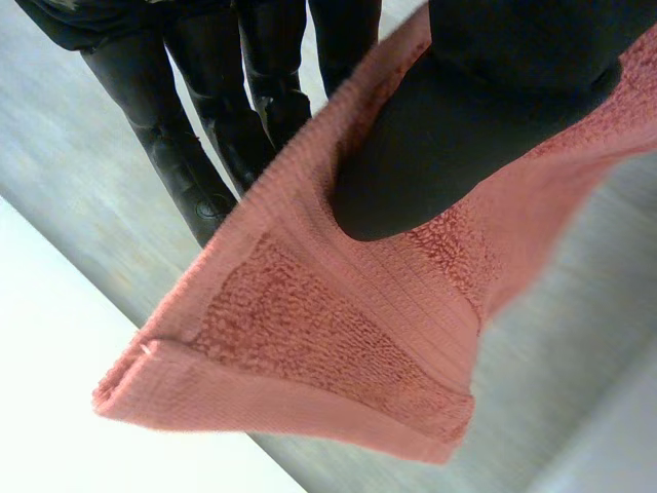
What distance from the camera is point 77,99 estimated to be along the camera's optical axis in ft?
2.160

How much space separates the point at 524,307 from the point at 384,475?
29.2 centimetres

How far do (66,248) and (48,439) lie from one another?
11.54 inches

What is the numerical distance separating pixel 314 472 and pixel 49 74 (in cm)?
75.8

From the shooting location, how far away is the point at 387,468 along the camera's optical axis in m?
0.539

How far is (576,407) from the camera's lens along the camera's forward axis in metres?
0.510

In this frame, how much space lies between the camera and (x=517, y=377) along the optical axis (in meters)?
0.525

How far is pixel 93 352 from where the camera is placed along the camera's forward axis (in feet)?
1.860

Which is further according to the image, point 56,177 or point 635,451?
point 56,177

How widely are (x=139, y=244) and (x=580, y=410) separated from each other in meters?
0.666

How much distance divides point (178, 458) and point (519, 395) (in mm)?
462

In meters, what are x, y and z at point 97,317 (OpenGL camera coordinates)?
(-0.349, -0.102, -0.601)

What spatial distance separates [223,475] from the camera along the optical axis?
55.0cm

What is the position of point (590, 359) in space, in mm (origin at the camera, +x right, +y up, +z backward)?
(336, -142, -513)

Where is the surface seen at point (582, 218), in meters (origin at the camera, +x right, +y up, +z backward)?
(0.338, 0.042, -0.534)

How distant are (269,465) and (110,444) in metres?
0.217

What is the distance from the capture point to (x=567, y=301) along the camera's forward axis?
1.725ft

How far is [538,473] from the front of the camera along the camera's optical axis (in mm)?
509

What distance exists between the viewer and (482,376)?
0.532 m
